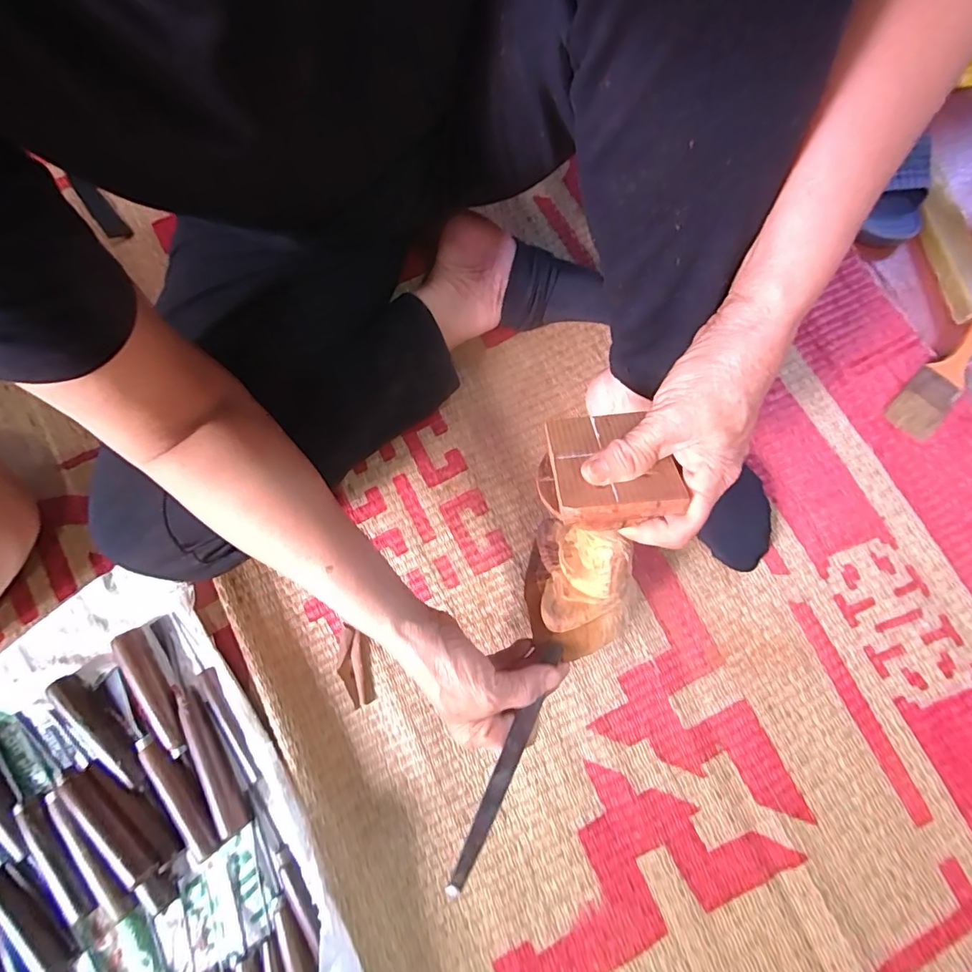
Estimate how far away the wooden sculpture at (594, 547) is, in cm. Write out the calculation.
Opposite edges: (622, 413), (594, 652)
Physical span parallel to the image plane ~ 17.2 cm
Span in pixels = sqrt((622 - 594)**2 + (652 - 413)**2) = 241 px
Focal length ~ 490 px
Distance = focal length * physical span / span in pixels = 490 * 17.2 / 241 = 35.0 cm
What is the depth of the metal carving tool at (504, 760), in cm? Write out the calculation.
Opposite edges: (553, 642), (452, 898)
Physical span parallel to the image plane ~ 18.7 cm
Span in pixels = sqrt((553 - 452)**2 + (898 - 642)**2) = 275 px
Distance = focal length * physical span / span in pixels = 490 * 18.7 / 275 = 33.3 cm
